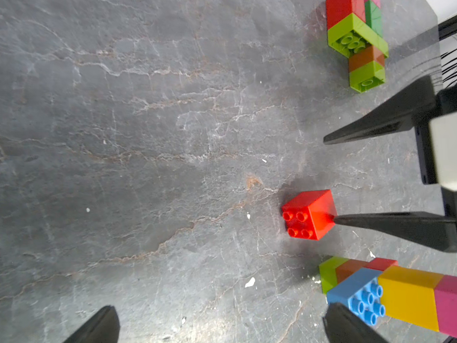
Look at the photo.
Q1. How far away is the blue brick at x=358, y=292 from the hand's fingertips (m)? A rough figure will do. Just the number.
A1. 0.15

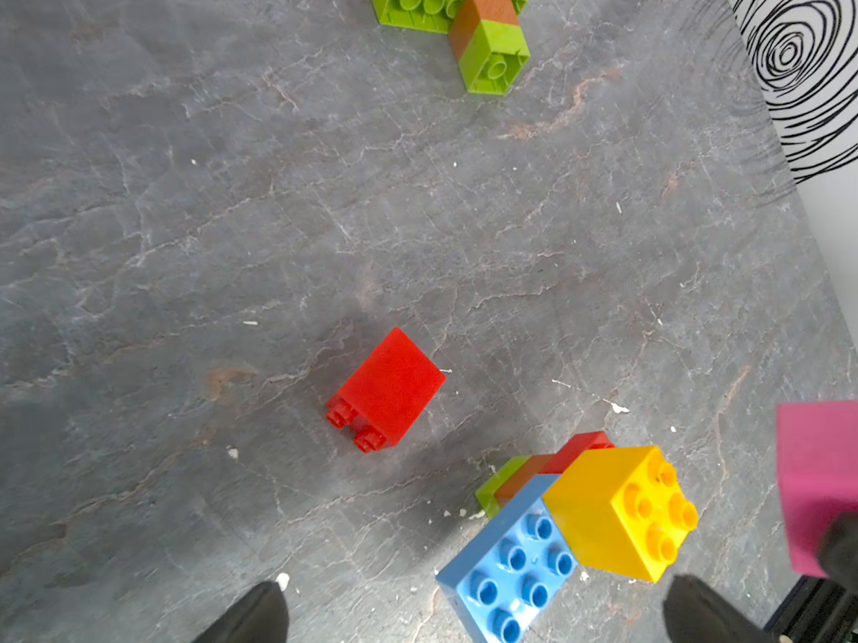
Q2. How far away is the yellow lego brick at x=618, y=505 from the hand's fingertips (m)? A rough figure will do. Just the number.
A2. 0.07

